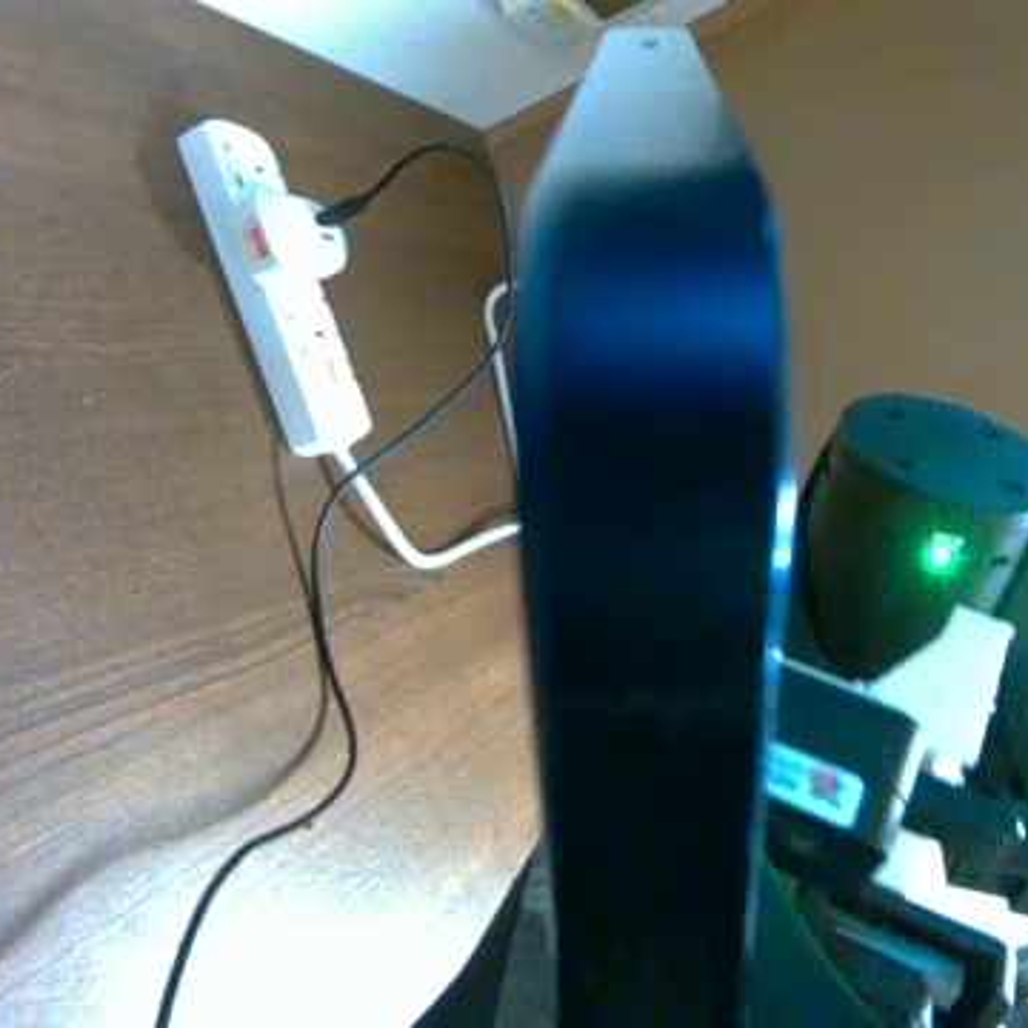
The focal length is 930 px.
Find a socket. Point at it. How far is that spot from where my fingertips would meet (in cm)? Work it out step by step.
Where the fingertips would meet: pixel (647, 843), depth ≈ 9.5 cm
Socket: pixel (284, 252), depth ≈ 53.1 cm
Forward = object depth - fingertip depth = 53.1 - 9.5 = 43.6 cm
Right of the fingertips ≈ -21.4 cm
Down from the fingertips ≈ -18.5 cm
Distance = √(forward² + right² + down²) = √(43.6² + (-21.4)² + (-18.5)²) = 52.0 cm
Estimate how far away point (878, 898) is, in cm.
19.6
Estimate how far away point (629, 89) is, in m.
0.068
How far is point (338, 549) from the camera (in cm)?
57.6
